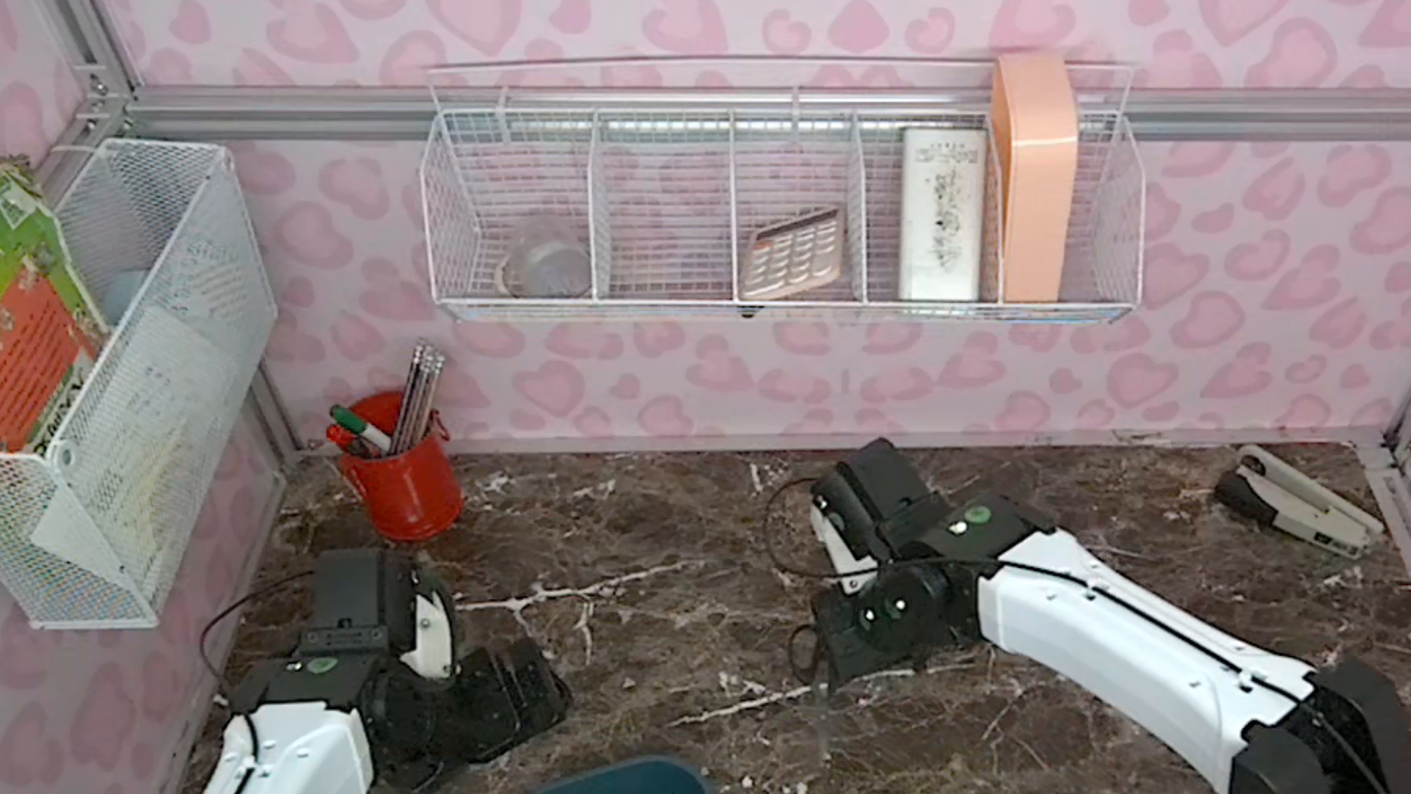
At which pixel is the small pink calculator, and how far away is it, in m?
(807, 248), 0.965 m
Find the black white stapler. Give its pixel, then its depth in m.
(1261, 487), 1.165 m
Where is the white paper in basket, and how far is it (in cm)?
(148, 402), 87.4 cm
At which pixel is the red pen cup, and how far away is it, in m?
(408, 490), 1.161 m
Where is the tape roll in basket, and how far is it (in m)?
(537, 269), 0.949 m
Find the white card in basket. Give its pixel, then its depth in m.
(944, 181), 0.936 m
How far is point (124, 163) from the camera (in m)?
0.923
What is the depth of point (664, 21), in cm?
93.8
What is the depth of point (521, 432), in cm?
126.5
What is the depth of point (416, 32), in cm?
94.3
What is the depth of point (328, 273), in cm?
111.6
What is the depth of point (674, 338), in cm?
117.5
